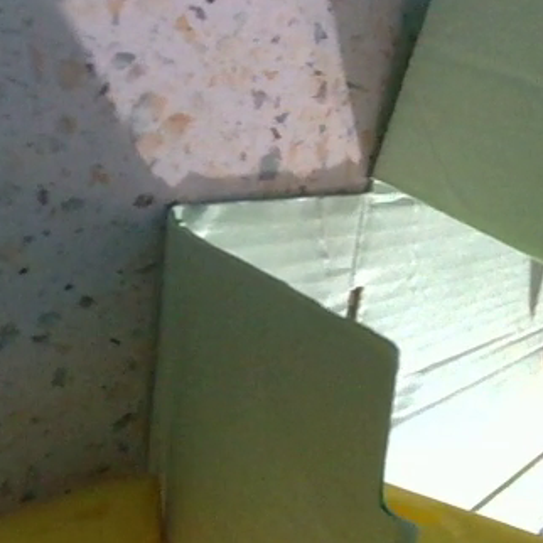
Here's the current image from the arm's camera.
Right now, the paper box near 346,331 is 0.043 m from the gripper tips.
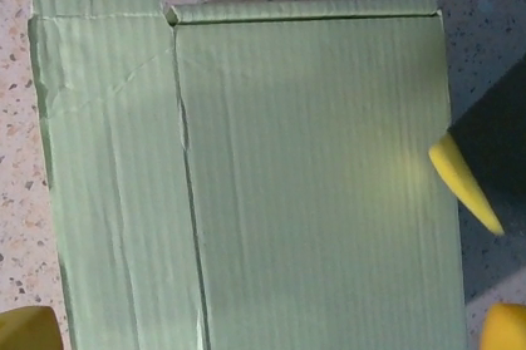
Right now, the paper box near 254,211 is 0.067 m from the gripper tips.
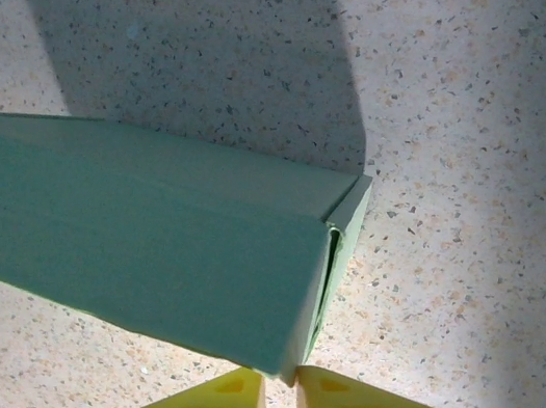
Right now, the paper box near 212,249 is 0.036 m from the gripper tips.
